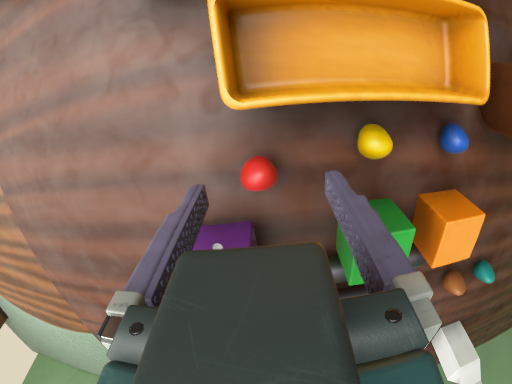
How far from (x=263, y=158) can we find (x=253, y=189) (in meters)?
0.023

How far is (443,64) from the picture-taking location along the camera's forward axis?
14.1 cm

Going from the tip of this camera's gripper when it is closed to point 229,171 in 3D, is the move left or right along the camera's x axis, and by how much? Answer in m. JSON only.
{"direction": "left", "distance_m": 0.027}

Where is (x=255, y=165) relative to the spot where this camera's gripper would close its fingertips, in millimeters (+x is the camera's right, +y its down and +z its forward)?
(-7, -16, 2)

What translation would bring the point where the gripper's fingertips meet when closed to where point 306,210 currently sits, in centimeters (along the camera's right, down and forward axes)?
(3.6, 1.8, 3.9)

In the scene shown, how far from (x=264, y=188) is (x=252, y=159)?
0.073ft

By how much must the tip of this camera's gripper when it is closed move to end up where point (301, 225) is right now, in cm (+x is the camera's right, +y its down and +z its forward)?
(3.3, 3.1, 4.6)

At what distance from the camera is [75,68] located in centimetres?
15.4

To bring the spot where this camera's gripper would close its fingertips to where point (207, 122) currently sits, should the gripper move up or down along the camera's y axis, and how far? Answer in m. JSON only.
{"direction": "up", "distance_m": 0.049}

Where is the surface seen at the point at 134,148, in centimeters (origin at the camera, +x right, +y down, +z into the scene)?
(-10.0, -3.6, 18.6)

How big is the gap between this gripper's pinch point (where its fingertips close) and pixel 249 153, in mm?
34

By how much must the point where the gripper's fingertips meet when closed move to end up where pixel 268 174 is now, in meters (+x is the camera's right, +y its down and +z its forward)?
(0.002, -0.010, 0.001)

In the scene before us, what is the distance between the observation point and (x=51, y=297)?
0.376m

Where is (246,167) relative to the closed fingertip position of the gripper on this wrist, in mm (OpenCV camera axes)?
(-13, -15, 5)

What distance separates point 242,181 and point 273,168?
24mm

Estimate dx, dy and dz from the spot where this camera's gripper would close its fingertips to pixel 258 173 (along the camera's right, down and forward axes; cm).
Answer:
(-0.5, -1.0, -0.1)

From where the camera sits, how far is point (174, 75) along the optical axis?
16.1 cm

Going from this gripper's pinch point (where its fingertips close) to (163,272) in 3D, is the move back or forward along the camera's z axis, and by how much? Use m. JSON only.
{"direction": "back", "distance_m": 0.076}

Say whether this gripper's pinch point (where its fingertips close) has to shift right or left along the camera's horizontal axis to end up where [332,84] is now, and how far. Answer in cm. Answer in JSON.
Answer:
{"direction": "right", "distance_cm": 4.6}

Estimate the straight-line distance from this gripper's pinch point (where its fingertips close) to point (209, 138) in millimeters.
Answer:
58
